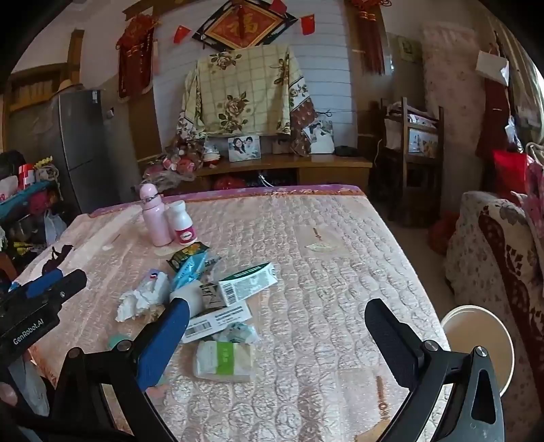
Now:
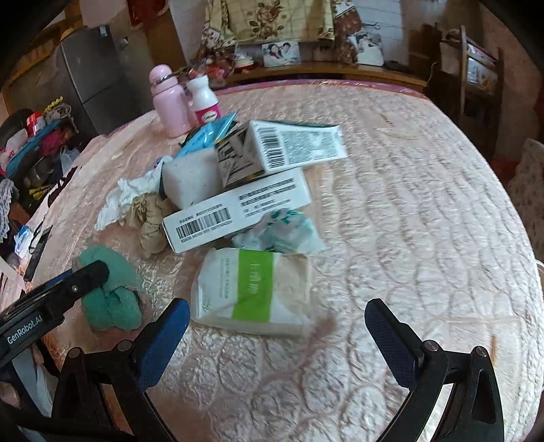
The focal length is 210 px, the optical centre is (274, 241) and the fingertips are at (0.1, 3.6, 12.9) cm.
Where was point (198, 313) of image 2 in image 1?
[197, 372]
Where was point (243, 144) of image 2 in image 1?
[215, 291]
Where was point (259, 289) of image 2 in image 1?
[227, 360]
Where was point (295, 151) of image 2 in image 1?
[242, 292]
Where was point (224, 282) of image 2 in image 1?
[210, 357]
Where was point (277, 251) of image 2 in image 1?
[235, 341]
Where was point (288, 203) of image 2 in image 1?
[239, 319]
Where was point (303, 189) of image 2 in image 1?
[247, 311]
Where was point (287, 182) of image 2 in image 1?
[238, 308]
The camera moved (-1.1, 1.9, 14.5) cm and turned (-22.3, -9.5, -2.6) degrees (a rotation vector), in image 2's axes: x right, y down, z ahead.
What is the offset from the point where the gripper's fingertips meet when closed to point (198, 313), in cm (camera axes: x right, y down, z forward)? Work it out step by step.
Same point in image 1: (197, 372)
Lens distortion: too large to triangulate
Estimated depth ≈ 12.1 cm
Right of the camera ≈ -4.7 cm
Down from the camera ≈ 4.5 cm
Offset = (right, down, depth) - fingertips = (-4.7, 4.5, 12.1) - (0.1, 3.6, 12.9) = (-4.8, 0.9, -0.8) cm
Between the fingers? maybe
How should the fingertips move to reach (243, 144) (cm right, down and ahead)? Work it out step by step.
Same point in image 1: (215, 291)
Lens distortion: too large to triangulate
Estimated depth ≈ 11.8 cm
Right of the camera ≈ -1.9 cm
Down from the camera ≈ -5.9 cm
Offset = (right, down, depth) - fingertips = (-1.9, -5.9, 11.8) - (0.1, 3.6, 12.9) = (-2.0, -9.5, -1.1) cm
Between the fingers? no
